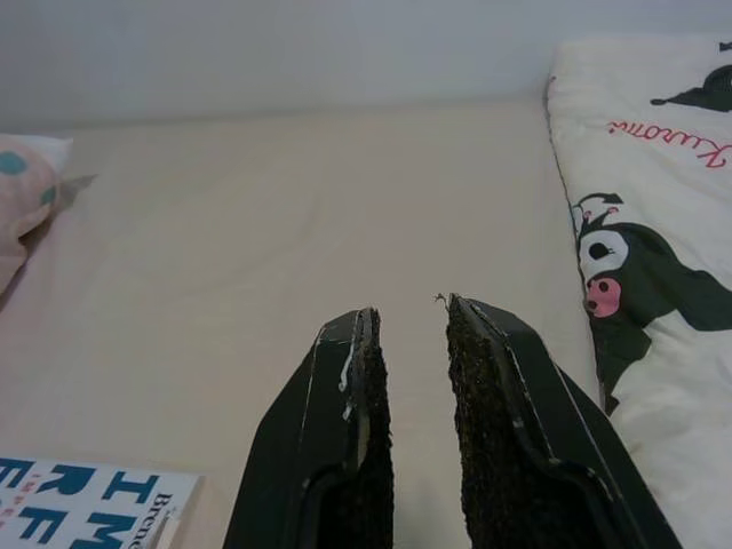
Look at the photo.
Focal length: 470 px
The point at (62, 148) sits 0.706 m from the camera.
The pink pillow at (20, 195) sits 0.629 m from the camera.
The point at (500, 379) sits 0.071 m from the camera.
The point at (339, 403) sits 0.068 m from the camera.
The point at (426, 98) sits 0.855 m from the camera.
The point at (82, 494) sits 0.390 m from the camera.
